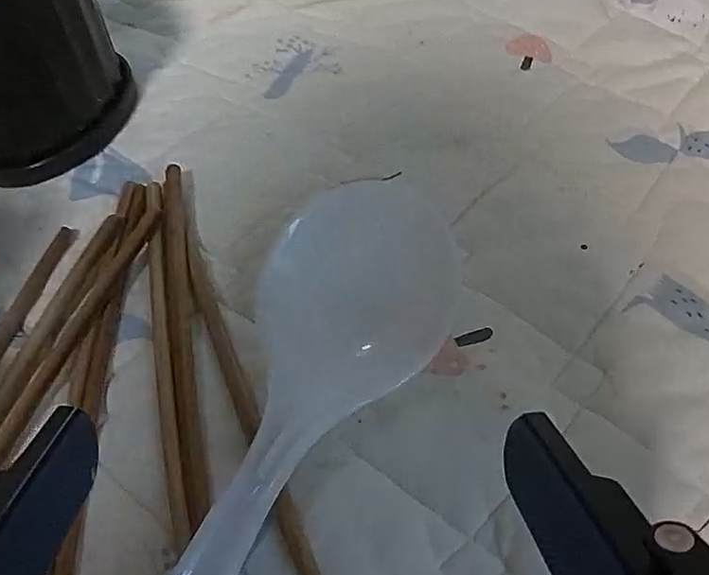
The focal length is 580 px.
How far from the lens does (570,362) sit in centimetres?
20.8

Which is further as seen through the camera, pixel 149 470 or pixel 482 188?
pixel 482 188

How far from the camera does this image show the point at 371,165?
0.269m

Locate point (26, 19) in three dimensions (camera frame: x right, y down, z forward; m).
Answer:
(-0.147, -0.121, 0.212)

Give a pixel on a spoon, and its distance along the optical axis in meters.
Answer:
(343, 299), 0.230 meters

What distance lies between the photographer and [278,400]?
204 mm

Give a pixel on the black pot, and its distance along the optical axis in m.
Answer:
(21, 72), 0.229 m

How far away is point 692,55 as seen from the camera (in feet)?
0.963

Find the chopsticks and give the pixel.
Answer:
(97, 403)

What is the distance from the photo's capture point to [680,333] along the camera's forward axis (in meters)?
0.210

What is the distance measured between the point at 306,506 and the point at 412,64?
238 mm

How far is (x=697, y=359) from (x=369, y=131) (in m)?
0.186

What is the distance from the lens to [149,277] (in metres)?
0.239

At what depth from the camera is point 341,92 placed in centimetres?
29.8

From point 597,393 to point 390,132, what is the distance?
0.518 feet

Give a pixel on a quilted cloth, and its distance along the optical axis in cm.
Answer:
[579,129], 27.4 cm

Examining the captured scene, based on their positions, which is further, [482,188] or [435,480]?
[482,188]

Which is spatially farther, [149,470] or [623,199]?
[623,199]

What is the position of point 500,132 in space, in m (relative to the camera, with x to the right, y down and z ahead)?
(0.074, -0.076, 0.276)

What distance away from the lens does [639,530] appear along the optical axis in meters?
0.075

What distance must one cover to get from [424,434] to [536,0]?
28.9 cm
